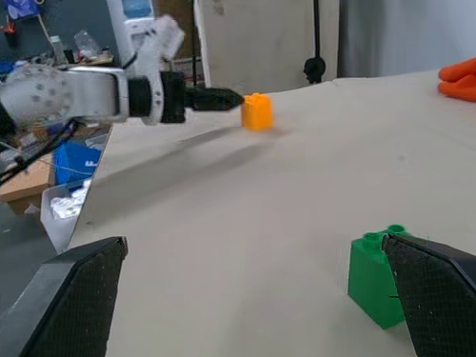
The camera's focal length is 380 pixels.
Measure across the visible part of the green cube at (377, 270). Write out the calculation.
True size ≈ 5.0 cm
Edges: (374, 322), (381, 231)
Size in pixels = √((381 − 374)² + (322 − 231)²) = 91 px
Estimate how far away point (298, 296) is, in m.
0.226
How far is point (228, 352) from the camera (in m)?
0.195
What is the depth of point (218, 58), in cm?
114.9
